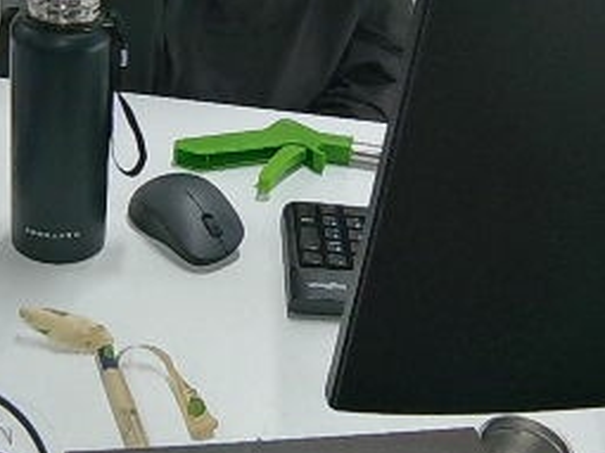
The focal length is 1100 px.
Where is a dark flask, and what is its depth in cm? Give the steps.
Pixel: (60, 32)
Opposite edges: (13, 105), (110, 105)
Size in pixels = 110 - 13 = 97 px
Physical size ≈ 6.6 cm
Distance from the camera = focal length × physical size / size in pixels = 1100 × 6.6 / 97 = 74.8 cm
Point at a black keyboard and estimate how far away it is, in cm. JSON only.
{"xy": [323, 233], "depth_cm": 86.4}
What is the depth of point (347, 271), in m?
0.828
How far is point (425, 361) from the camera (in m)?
0.506
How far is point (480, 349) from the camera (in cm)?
50.8
